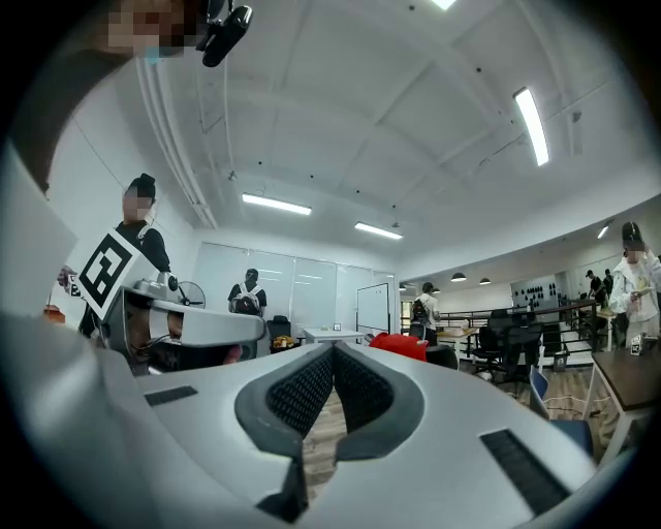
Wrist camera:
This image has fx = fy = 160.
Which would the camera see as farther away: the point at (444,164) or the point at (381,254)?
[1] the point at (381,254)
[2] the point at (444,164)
[1] the point at (381,254)
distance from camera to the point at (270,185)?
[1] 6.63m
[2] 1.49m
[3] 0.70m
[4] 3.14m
[4] 3.14m
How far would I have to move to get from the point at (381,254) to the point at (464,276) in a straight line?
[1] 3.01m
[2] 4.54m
[1] 3.01m
